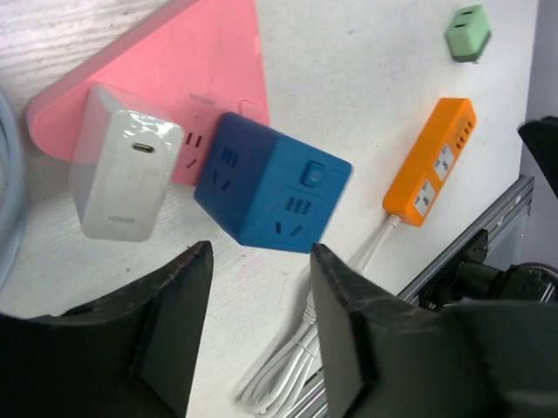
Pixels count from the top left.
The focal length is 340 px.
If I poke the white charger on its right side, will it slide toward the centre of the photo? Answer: no
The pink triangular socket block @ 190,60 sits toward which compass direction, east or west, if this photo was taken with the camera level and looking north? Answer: west
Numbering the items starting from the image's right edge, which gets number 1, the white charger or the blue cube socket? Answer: the blue cube socket
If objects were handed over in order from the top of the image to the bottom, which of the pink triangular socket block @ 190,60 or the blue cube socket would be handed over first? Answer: the pink triangular socket block
